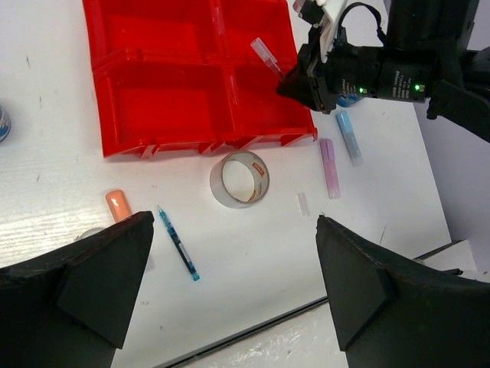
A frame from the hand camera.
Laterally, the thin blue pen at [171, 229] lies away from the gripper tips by 102 millimeters to the left.
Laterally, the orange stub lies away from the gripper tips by 166 millimeters to the left.
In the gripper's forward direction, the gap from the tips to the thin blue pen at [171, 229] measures 145 millimeters.
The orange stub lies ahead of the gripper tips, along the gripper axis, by 156 millimeters.
